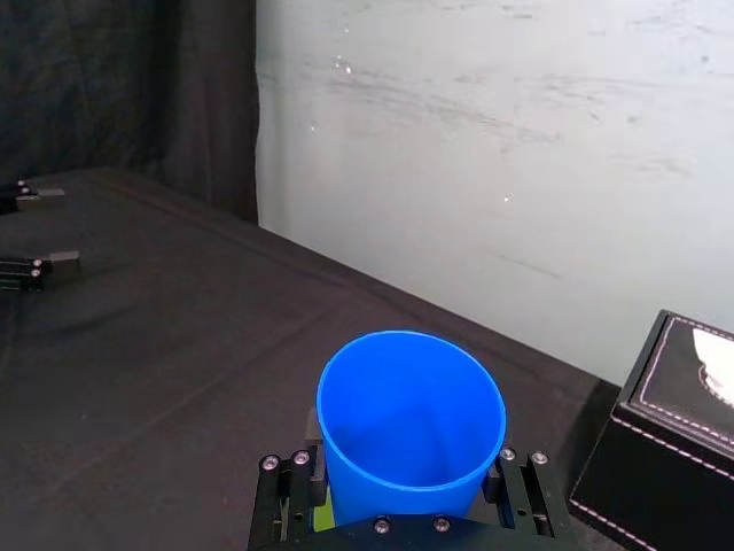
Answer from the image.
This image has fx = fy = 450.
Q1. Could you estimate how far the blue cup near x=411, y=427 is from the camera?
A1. Around 18.4 centimetres

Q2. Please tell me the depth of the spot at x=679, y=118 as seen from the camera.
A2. Around 50.0 centimetres

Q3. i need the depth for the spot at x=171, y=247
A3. Around 55.4 centimetres

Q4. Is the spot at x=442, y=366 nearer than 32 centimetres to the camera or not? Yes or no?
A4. Yes

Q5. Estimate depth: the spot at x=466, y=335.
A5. Around 43.7 centimetres

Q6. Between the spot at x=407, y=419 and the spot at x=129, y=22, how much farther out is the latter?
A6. Around 51.6 centimetres

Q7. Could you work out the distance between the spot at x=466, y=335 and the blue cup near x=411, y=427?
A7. Around 26.4 centimetres

